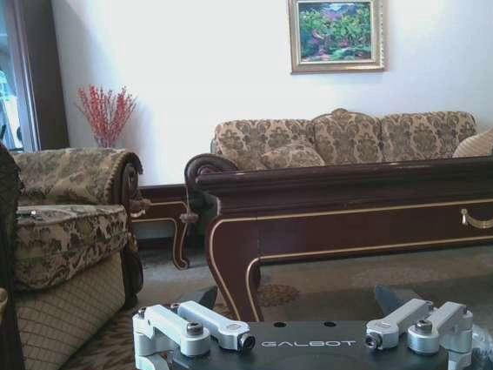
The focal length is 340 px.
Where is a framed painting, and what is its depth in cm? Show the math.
Location: (336, 37)
Edge pixels: (290, 37), (383, 34)
Apparent size = √((383 - 290)² + (37 - 34)²) = 93 px
Actual size ≈ 77.1 cm
Distance from the camera = focal length × actual size / apparent size = 340 × 77.1 / 93 = 281.9 cm
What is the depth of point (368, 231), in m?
0.80
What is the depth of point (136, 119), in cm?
269.5
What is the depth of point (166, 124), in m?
2.72
